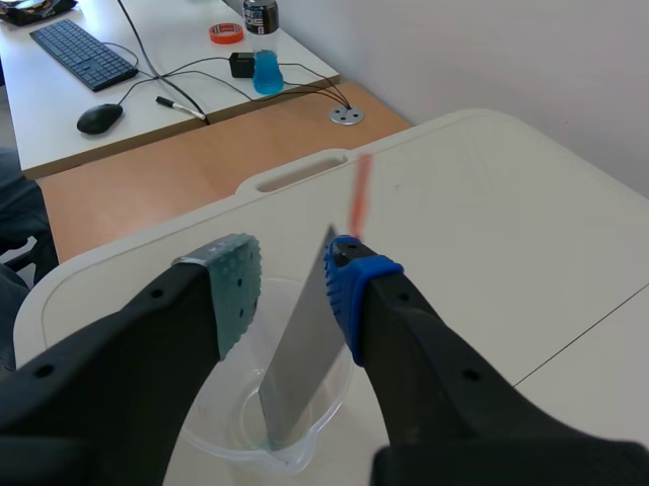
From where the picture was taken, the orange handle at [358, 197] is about 386mm away.
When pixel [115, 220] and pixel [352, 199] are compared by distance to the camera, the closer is pixel [352, 199].
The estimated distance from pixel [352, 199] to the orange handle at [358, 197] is 7mm.
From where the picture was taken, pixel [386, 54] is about 811mm away.
